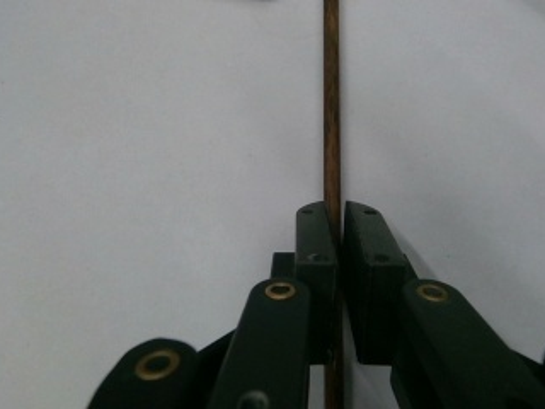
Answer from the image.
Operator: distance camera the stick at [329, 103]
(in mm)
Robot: 129
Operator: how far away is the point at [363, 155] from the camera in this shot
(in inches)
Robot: 4.8
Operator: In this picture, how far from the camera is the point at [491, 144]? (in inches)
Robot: 4.6
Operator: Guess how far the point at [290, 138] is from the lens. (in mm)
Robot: 127
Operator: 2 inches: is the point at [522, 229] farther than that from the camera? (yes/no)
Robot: Yes
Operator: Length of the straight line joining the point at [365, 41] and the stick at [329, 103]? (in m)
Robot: 0.032
